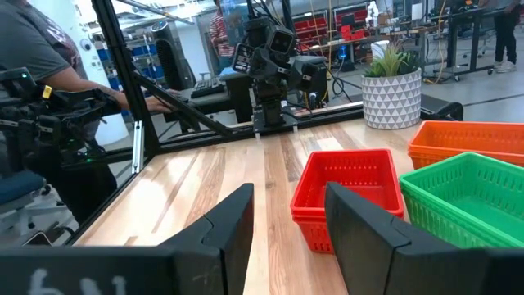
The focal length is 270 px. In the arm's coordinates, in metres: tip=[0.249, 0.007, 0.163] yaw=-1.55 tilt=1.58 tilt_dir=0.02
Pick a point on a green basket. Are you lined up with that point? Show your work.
Green basket: at (463, 192)
Where the gripper would land if lowered straight down: below the picture
Offset right in the picture ≈ 0.230 m
Offset up in the picture ≈ 0.216 m
Picture right, in the arm's axes = (cos(yaw), sin(yaw)) = (cos(-1.55), sin(-1.55)) = (0.021, -1.000)
Picture up, in the arm's axes = (-sin(yaw), cos(yaw)) = (1.000, 0.021)
Move = offset right × picture right + offset up × picture up = 0.230 × (0.021, -1.000) + 0.216 × (1.000, 0.021) = (0.221, -0.225) m
New position = tip + move = (0.249, 0.007) + (0.221, -0.225) = (0.470, -0.218) m
Distance to move = √(0.221² + (-0.225)²) = 0.315 m
Lined up (within 0.02 m)? 0.315 ≥ 0.02, so no
